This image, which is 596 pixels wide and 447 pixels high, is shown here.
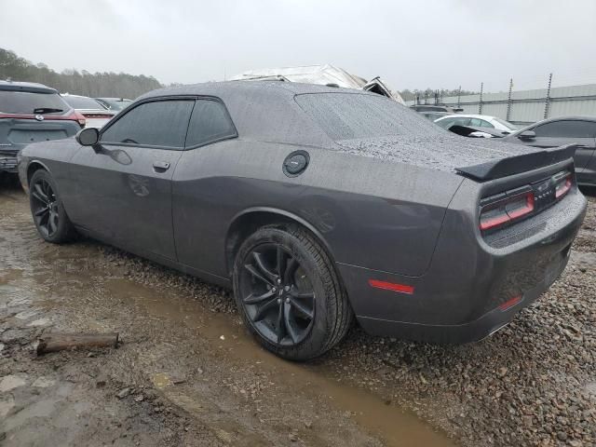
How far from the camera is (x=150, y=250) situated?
3248mm

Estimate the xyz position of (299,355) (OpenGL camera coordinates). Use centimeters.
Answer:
(1, -73, -242)

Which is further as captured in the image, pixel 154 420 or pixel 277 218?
pixel 277 218

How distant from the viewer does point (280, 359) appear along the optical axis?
2.51 meters

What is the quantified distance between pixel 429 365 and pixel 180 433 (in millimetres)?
1373

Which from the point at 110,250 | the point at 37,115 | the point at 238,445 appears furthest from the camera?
the point at 37,115

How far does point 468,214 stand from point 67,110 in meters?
6.83

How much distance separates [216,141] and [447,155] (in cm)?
137

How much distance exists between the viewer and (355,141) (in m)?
2.39

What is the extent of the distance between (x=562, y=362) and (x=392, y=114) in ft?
6.10

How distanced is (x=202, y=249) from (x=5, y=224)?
3.56m

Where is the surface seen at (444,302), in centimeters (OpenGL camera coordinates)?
(64, -34, -191)

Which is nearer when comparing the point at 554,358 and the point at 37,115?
the point at 554,358

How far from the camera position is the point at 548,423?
2.01m

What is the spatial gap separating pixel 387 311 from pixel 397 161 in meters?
0.71

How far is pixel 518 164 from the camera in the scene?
203 centimetres

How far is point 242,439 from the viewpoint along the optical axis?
6.25ft

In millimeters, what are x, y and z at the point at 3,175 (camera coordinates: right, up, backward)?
(-4904, 798, -7305)

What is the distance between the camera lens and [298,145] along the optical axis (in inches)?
92.7

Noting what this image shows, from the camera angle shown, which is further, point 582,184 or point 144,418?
point 582,184

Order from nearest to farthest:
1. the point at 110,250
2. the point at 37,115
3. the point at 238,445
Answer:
the point at 238,445 < the point at 110,250 < the point at 37,115

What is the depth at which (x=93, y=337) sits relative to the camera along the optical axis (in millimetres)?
2562

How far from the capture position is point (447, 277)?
1855 millimetres
